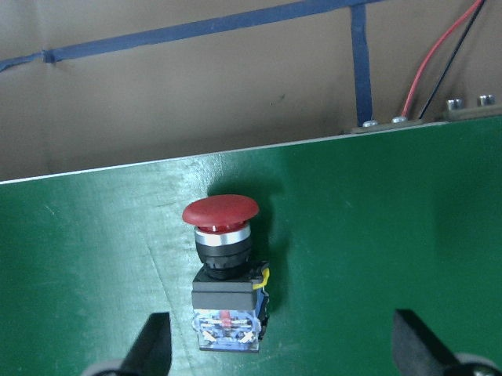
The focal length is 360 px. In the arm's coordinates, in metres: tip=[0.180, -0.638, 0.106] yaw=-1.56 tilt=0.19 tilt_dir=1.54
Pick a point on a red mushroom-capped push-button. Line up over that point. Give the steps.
Red mushroom-capped push-button: at (226, 267)
Spot straight below the gripper: (289, 280)
Gap right in the picture ≈ -0.031 m
Gap up in the picture ≈ 0.014 m
Picture right, in the arm's axes = (cos(yaw), sin(yaw)) = (cos(-1.56), sin(-1.56)) = (0.011, -1.000)
Picture up, in the arm's axes = (-sin(yaw), cos(yaw)) = (1.000, 0.011)
Move = gap right × picture right + gap up × picture up = -0.031 × (0.011, -1.000) + 0.014 × (1.000, 0.011) = (0.014, 0.031) m
Goal = tip + move = (0.180, -0.638) + (0.014, 0.031) = (0.194, -0.607) m
Length of the move = √(0.014² + 0.031²) = 0.034 m
Lined up before moving (within 0.02 m)? 0.034 ≥ 0.02, so no
